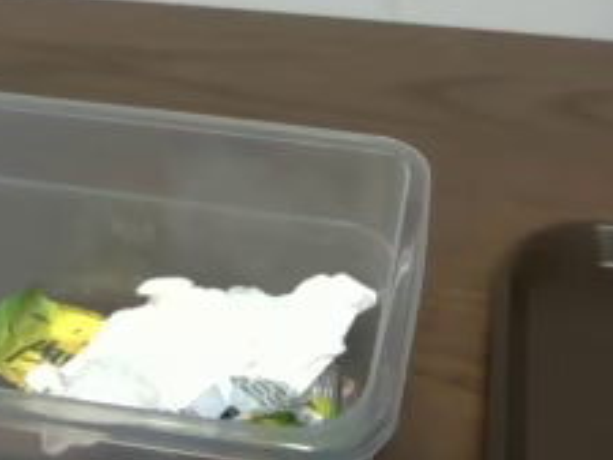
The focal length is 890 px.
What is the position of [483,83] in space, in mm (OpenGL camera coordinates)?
(110, 91, -539)

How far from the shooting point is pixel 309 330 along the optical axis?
289 millimetres

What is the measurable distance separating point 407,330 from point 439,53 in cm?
39.5

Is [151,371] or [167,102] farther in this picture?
[167,102]

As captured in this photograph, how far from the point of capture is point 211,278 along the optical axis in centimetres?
32.9

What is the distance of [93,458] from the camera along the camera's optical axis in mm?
202

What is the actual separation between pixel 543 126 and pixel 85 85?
10.66 inches

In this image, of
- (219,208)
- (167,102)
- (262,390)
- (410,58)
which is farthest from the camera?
(410,58)

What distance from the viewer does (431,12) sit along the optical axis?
605 mm

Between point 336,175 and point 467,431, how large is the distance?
10.3 cm

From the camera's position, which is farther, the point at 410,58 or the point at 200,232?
the point at 410,58

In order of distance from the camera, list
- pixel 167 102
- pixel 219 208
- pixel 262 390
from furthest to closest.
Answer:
1. pixel 167 102
2. pixel 219 208
3. pixel 262 390

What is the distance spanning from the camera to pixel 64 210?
1.070ft

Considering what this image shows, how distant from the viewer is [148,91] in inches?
20.68

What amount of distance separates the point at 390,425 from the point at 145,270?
0.164m

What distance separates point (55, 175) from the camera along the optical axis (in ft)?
1.042

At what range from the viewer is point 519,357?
13.44 inches

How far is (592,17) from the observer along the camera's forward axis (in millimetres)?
587

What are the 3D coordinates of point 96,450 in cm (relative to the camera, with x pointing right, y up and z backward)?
(-4.6, -4.8, -19.9)

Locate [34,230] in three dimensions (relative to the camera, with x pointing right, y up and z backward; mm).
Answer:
(-101, 0, -334)

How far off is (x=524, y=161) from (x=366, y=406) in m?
0.298

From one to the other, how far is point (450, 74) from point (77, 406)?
404 millimetres

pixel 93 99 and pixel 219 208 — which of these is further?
pixel 93 99
